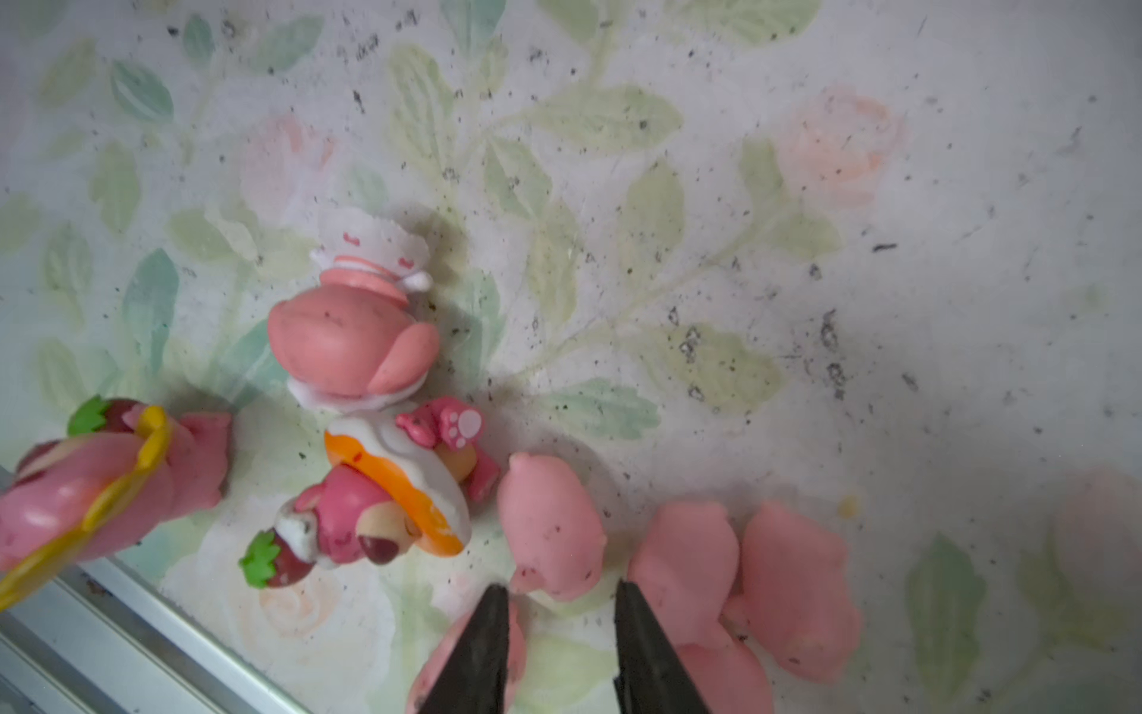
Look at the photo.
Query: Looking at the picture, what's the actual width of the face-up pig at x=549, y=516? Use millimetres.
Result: about 32 mm
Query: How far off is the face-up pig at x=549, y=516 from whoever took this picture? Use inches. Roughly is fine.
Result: about 5 in
